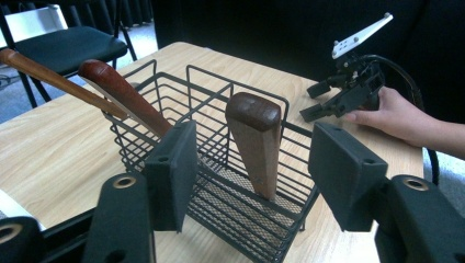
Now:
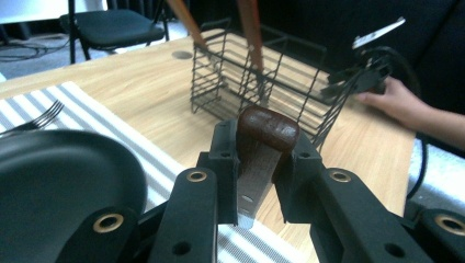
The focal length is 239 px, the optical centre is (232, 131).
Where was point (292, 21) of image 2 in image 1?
[265, 11]
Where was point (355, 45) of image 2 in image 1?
[335, 54]
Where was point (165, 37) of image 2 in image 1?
[129, 52]
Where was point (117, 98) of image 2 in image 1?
[36, 177]
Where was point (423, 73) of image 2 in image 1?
[415, 51]
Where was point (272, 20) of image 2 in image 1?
[244, 12]
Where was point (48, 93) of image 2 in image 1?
out of view
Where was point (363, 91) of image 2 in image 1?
[352, 110]
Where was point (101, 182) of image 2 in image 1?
out of view
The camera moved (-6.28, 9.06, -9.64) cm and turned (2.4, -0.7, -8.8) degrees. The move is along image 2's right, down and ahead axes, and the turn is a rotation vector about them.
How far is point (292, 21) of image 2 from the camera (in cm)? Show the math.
Match in image 1: (265, 11)
Lens distortion: small
Corrected for the turn = (265, 11) rotated by (-2.4, 0.7, 8.8) degrees = (284, 30)
Parallax in y = 30 - 21 = 9 px, too small to triangulate
Depth ≈ 139.7 cm
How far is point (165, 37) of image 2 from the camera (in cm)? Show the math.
Match in image 1: (129, 52)
Lens distortion: small
Corrected for the turn = (129, 52) rotated by (-2.4, 0.7, 8.8) degrees = (146, 49)
Parallax in x = 146 - 165 = -19 px
Pixels from centre = 146 - 232 = -86 px
Depth = (focal length * move right - pixels from centre * move ahead) / parallax = (239 * (-6.28) - (-86) * (-9.64)) / (-19) = (-1500.92 - 829.04) / (-19) = -2329.96 / (-19) = 122.6 cm
